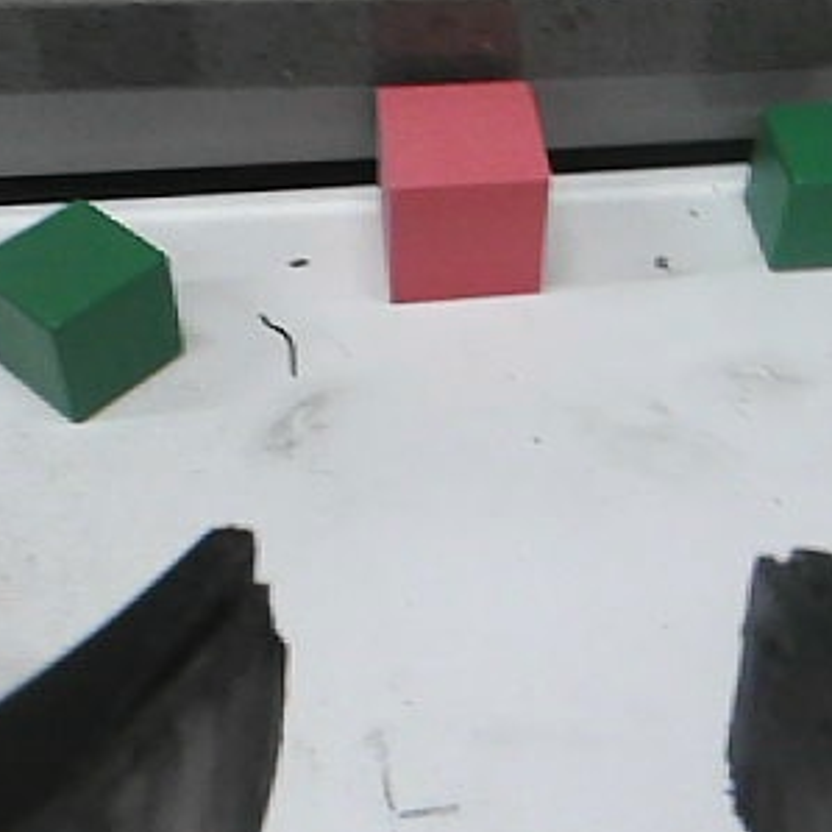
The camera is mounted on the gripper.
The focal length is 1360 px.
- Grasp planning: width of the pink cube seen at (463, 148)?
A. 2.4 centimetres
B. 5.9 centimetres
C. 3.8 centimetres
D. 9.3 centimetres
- B
